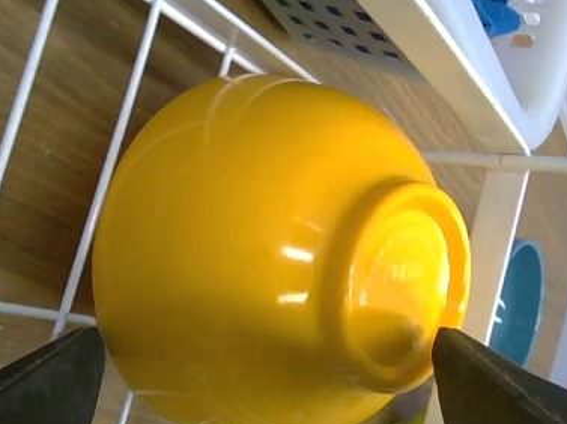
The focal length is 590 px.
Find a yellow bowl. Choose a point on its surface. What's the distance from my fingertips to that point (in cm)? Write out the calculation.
Where the fingertips would meet: pixel (265, 346), depth ≈ 14.9 cm
Yellow bowl: pixel (259, 281), depth ≈ 12.7 cm
Forward = object depth - fingertip depth = 12.7 - 14.9 = -2.2 cm
Right of the fingertips ≈ 0.0 cm
Down from the fingertips ≈ -1.7 cm
Total distance = sqrt(forward^2 + right^2 + down^2) = sqrt((-2.2)^2 + 0.0^2 + (-1.7)^2) = 2.8 cm
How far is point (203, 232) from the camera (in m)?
0.129
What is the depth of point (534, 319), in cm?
46.4
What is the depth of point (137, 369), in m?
0.148
